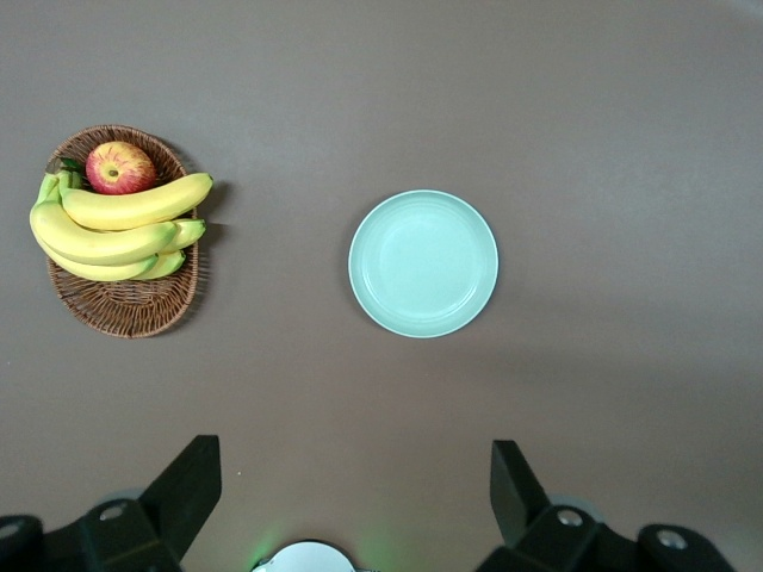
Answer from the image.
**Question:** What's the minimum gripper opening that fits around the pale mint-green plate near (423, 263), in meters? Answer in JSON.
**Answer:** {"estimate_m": 0.201}

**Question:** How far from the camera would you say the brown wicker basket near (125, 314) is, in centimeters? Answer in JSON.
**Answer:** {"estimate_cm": 64.5}

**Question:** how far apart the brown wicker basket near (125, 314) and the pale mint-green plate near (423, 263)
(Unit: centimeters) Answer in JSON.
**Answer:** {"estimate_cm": 42.4}

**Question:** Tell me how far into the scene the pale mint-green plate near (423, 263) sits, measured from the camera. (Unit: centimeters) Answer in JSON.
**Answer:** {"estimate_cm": 63.7}

